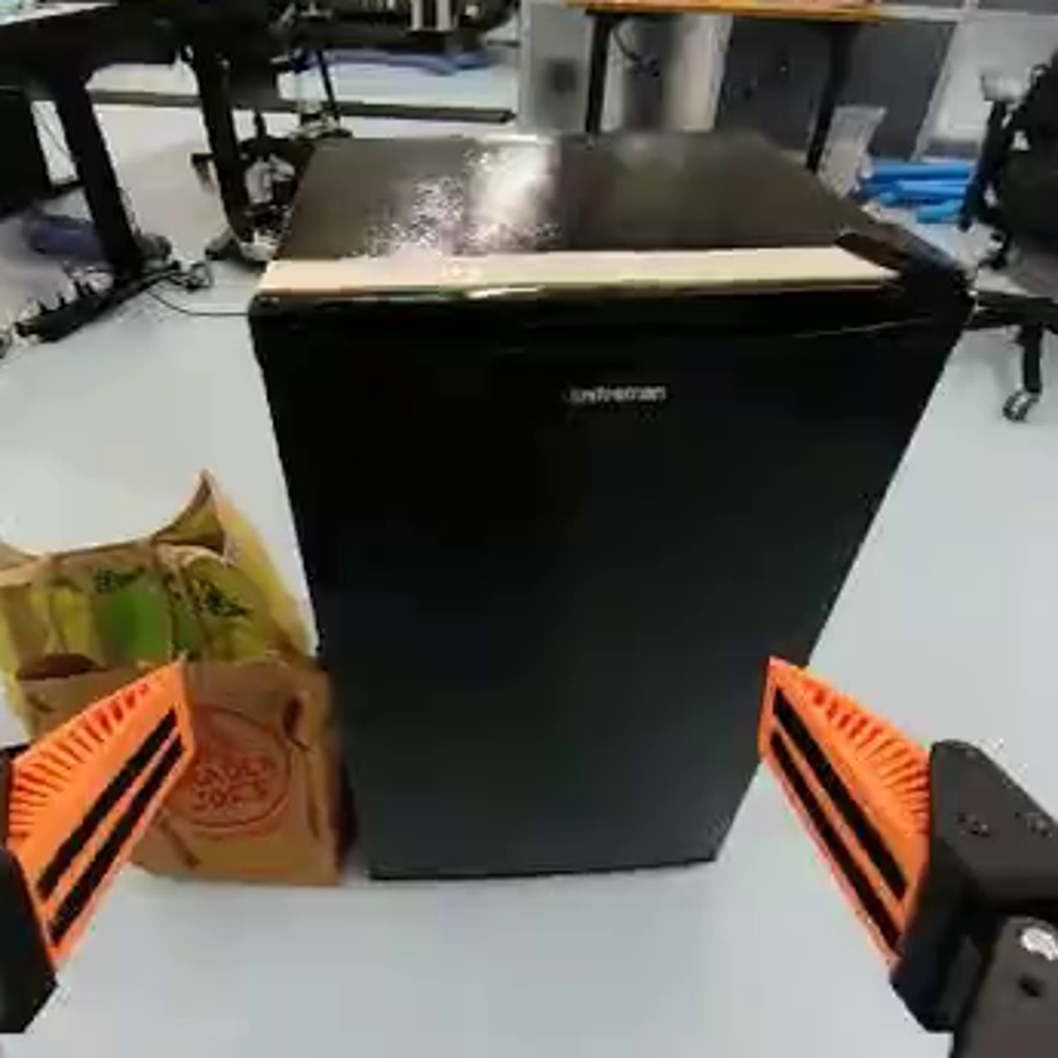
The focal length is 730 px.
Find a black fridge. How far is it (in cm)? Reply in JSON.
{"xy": [599, 394], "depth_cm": 48.0}
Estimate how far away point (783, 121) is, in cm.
293.9
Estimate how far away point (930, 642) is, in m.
1.208
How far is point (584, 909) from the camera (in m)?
0.903
